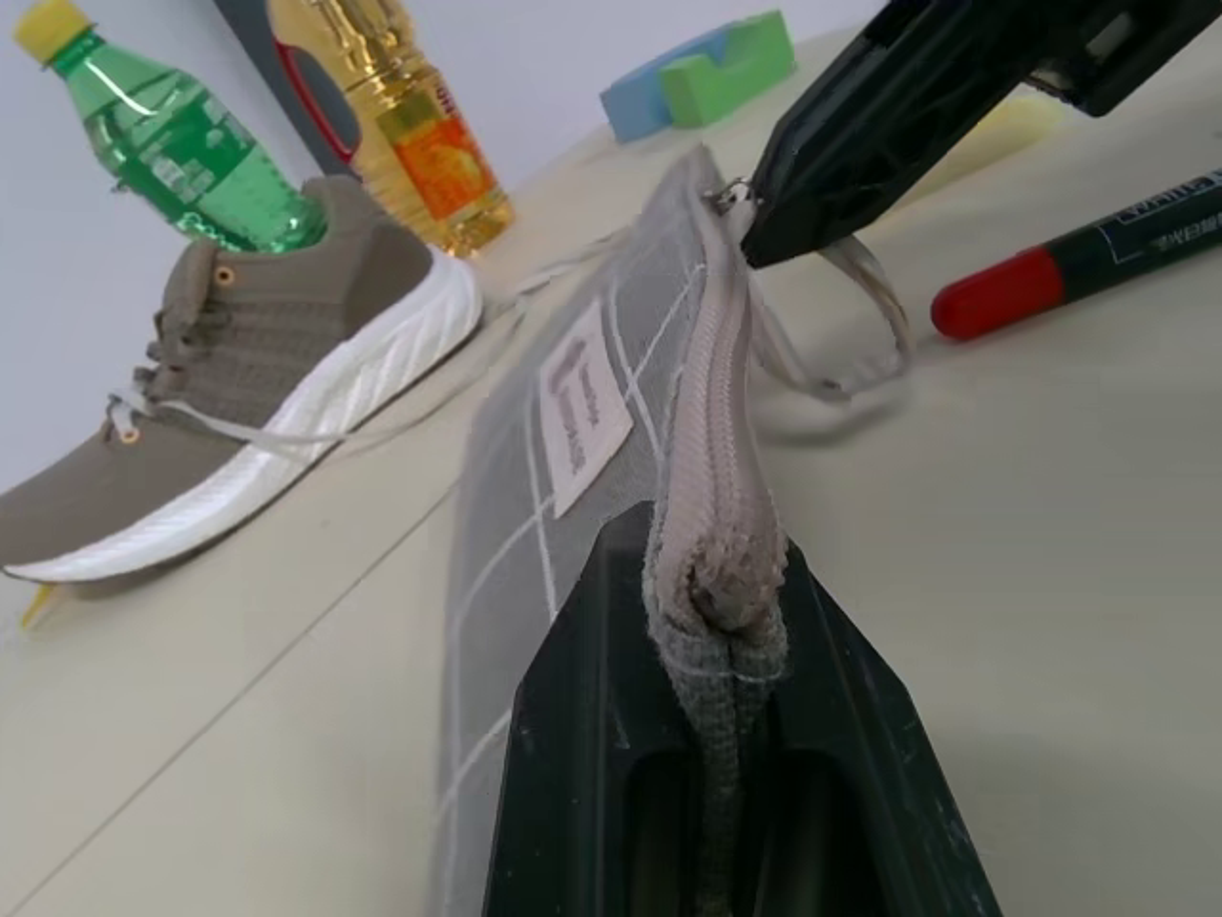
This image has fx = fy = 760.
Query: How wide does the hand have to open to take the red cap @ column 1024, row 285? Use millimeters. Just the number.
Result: 16
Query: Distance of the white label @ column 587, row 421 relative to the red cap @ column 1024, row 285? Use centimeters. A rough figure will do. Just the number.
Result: 13
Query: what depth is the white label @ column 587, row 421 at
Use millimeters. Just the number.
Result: 159
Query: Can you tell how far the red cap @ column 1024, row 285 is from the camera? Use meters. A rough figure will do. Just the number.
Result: 0.20
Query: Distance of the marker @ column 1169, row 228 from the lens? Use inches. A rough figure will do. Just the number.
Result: 8
